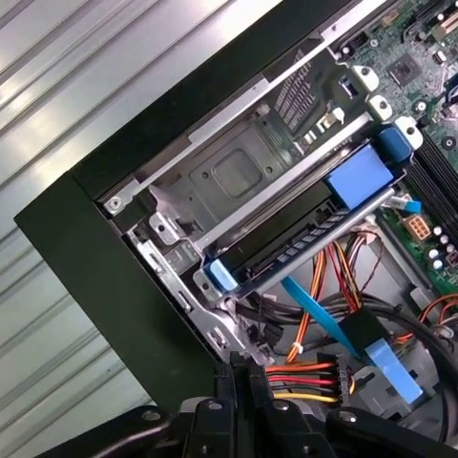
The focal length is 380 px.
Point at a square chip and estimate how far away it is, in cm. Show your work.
Location: (405, 69)
Endpoints: (393, 79), (415, 62)
Apparent span = √((415 − 393)² + (79 − 62)²) = 28 px
Real span ≈ 2.3 cm
Distance = focal length × real span / apparent span = 380 × 2.3 / 28 = 31.2 cm
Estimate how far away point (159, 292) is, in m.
0.174
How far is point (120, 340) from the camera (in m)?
0.176
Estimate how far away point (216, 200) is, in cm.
34.2
